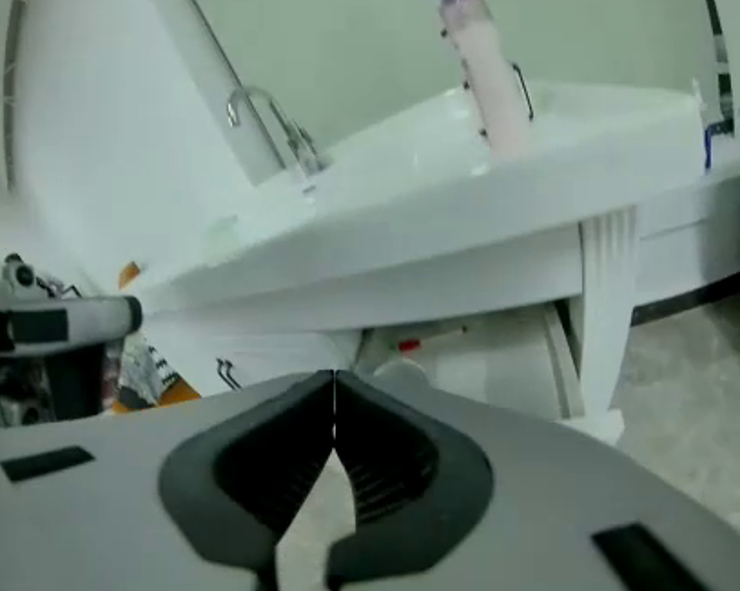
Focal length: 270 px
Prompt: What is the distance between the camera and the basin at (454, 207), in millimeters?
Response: 154 mm.

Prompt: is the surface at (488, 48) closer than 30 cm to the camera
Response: Yes.

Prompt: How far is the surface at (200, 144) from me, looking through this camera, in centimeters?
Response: 70.4 cm.

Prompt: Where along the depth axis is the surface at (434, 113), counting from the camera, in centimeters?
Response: 48.3 cm.

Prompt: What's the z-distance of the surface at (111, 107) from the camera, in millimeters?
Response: 673 mm.

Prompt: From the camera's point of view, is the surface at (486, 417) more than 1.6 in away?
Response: Yes.

